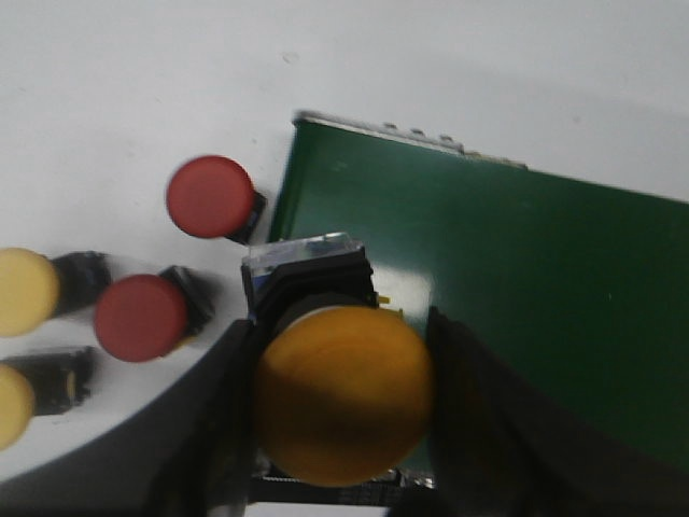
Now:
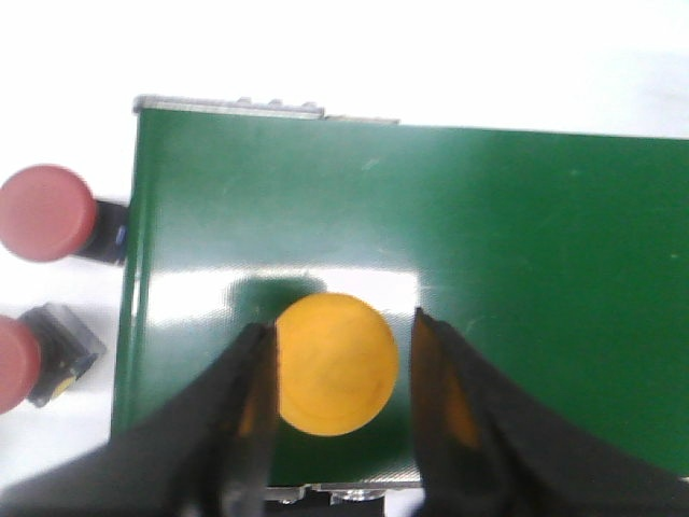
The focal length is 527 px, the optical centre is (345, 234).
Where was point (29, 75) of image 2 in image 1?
[184, 59]
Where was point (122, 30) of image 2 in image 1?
[270, 32]
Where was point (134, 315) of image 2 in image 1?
hidden
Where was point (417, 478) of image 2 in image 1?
hidden
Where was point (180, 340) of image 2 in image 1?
hidden
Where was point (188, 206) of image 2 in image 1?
[327, 210]
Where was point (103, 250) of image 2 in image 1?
[236, 230]
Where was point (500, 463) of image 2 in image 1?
on the gripper
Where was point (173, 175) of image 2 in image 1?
[319, 181]
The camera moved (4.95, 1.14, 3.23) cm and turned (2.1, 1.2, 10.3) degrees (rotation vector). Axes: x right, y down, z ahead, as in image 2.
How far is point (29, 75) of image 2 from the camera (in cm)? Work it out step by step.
In image 1: (184, 59)
Lens distortion: small
Without the rotation = (184, 59) rotated by (-2.1, -1.2, -10.3) degrees = (147, 111)
Shift in x = 147 - 29 = 118 px
Pixels from centre = 147 - 345 = -198 px
Depth = (focal length × move right - pixels from centre × move ahead) / shift = (527 × 4.95 - (-198) × 3.23) / 118 = (2608.65 - (-639.54)) / 118 = 3248.19 / 118 = 27.5 cm
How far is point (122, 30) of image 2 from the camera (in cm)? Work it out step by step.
In image 1: (270, 32)
Lens distortion: small
Without the rotation = (270, 32) rotated by (-2.1, -1.2, -10.3) degrees = (227, 70)
Shift in x = 227 - 122 = 105 px
Pixels from centre = 227 - 345 = -118 px
Depth = (focal length × move right - pixels from centre × move ahead) / shift = (527 × 4.95 - (-118) × 3.23) / 105 = (2608.65 - (-381.14)) / 105 = 2989.79 / 105 = 28.5 cm
